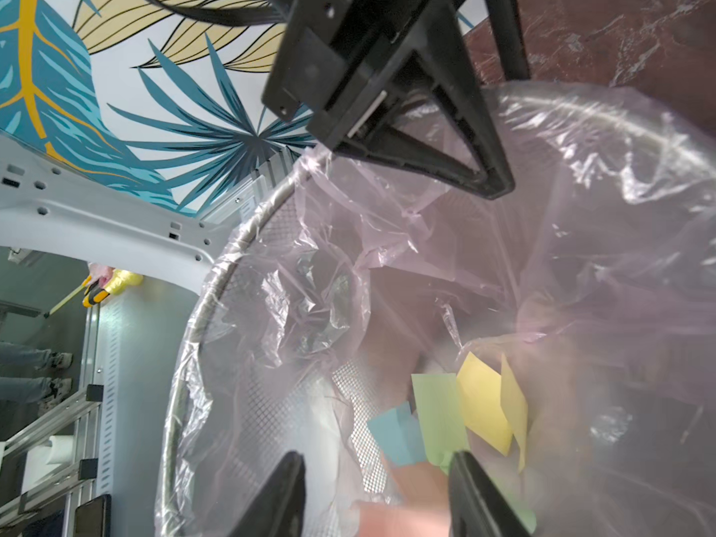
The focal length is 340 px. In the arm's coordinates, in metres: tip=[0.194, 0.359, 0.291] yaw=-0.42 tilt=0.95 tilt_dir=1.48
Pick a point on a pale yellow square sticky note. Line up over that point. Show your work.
Pale yellow square sticky note: pixel (479, 380)
Spot straight below the gripper: (494, 447)
Gap right in the picture: about 0.004 m
Gap up in the picture: about 0.047 m
Picture right, in the arm's axes = (cos(yaw), sin(yaw)) = (cos(-0.42), sin(-0.42)) = (0.913, -0.408)
Picture up, in the arm's axes = (-sin(yaw), cos(yaw)) = (0.408, 0.913)
Move = gap right * picture right + gap up * picture up = 0.004 * (0.913, -0.408) + 0.047 * (0.408, 0.913) = (0.023, 0.041) m
Target = tip + move = (0.194, 0.359) + (0.023, 0.041) = (0.217, 0.400) m
Distance to move = sqrt(0.023^2 + 0.041^2) = 0.047 m
Lined up before moving (within 0.02 m)? 0.047 >= 0.02, so no
